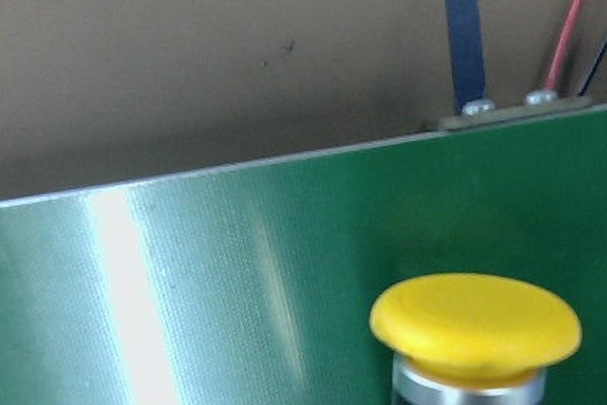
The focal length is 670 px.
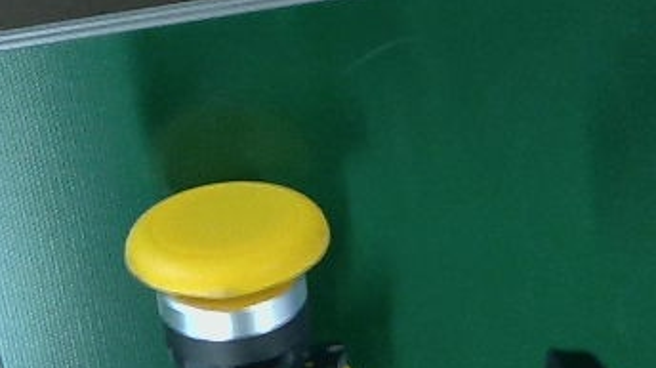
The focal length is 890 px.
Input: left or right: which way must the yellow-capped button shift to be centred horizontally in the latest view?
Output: right
